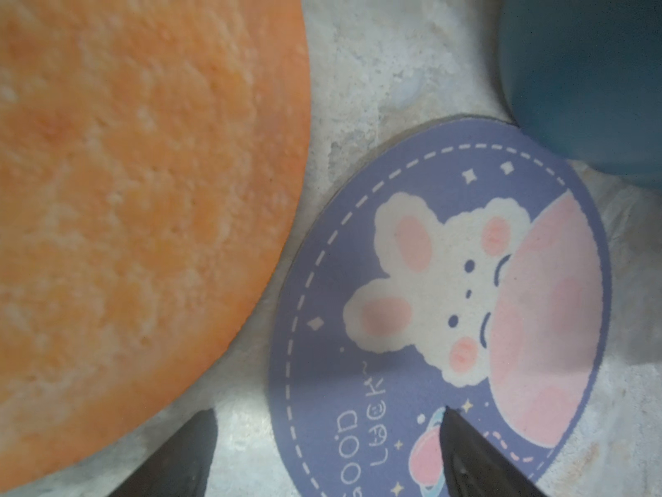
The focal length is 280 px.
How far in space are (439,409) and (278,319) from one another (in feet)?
0.270

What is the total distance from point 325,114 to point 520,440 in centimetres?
17.0

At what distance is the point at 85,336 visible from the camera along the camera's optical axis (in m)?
0.075

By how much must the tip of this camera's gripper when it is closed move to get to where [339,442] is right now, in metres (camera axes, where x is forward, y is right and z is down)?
(0.014, 0.003, 0.019)

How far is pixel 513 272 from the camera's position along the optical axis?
0.123 meters

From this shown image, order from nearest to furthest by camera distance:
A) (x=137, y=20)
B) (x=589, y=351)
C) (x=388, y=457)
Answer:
(x=137, y=20) < (x=388, y=457) < (x=589, y=351)

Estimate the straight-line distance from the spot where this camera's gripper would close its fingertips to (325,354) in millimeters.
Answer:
18

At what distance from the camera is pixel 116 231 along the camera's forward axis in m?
0.074

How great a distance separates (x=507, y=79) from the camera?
0.329 feet

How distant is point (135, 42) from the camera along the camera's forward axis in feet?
0.233

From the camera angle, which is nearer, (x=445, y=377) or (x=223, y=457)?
(x=223, y=457)

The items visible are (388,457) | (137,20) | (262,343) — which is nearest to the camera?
(137,20)

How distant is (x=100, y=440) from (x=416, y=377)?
0.359ft

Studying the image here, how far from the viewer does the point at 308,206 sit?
0.094 metres

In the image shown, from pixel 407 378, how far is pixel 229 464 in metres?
0.073

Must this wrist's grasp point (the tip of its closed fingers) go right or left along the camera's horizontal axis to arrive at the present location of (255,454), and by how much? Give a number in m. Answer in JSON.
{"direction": "left", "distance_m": 0.028}

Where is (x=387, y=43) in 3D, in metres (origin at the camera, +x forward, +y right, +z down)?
(0.095, 0.019, -0.065)

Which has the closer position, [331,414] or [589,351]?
[331,414]

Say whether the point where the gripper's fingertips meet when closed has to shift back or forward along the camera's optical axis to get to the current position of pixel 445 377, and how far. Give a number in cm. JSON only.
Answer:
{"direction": "forward", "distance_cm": 2.5}

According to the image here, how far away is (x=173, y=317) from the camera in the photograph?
0.081 m

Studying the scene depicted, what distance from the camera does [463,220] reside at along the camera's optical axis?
0.112 m

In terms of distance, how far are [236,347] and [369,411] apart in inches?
2.32

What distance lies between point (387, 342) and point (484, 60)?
108 millimetres

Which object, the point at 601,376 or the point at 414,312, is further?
the point at 601,376

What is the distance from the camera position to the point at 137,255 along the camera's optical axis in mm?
76

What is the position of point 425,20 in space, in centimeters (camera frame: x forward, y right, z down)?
(9.8, 3.3, -7.4)

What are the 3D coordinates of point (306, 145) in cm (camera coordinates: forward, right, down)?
(8.6, -0.8, -2.9)
